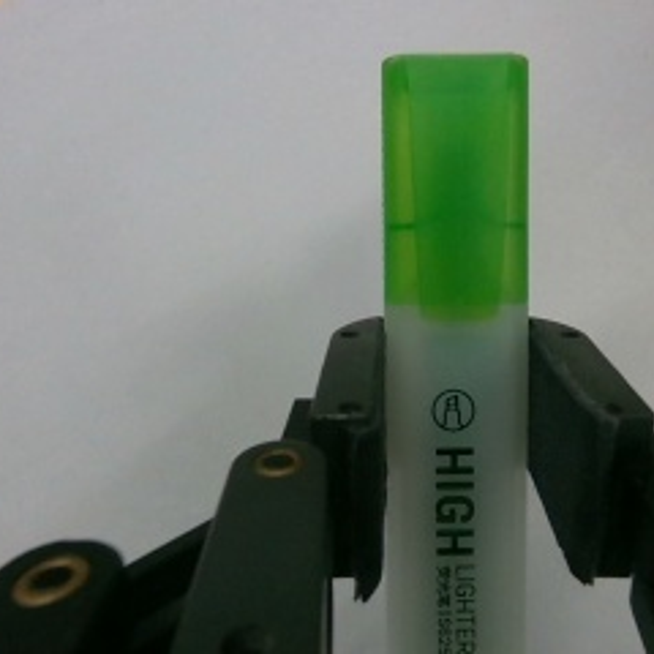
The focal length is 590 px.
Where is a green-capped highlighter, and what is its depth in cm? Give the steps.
Location: (450, 94)
Opposite edges: (388, 354), (524, 354)
Apparent size = 524 - 388 = 136 px
Physical size: about 2.1 cm
Depth = focal length * physical size / apparent size = 590 * 2.1 / 136 = 9.1 cm
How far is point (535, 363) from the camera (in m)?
0.091
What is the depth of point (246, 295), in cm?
20.4
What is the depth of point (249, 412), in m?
0.182
